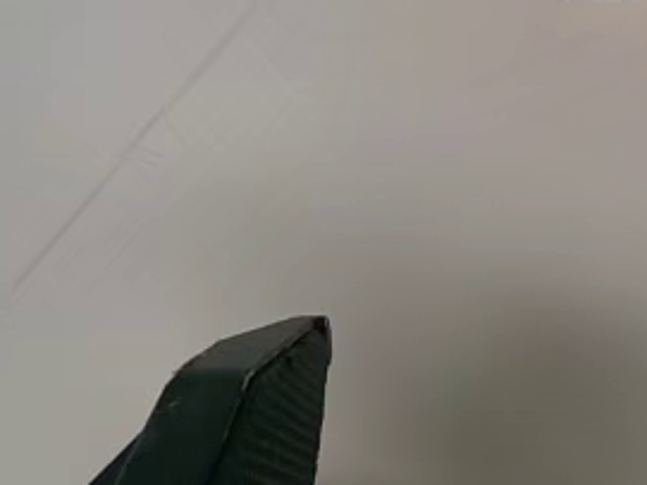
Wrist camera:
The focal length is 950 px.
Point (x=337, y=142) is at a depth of 30.7 cm.
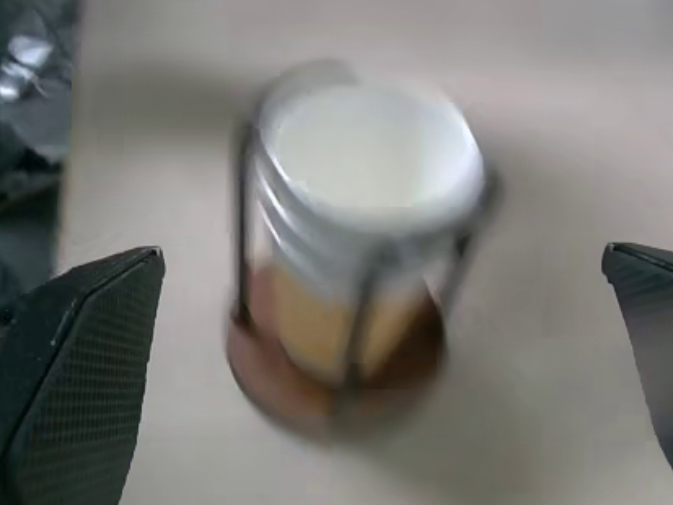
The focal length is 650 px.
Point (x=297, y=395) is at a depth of 28.6 cm.
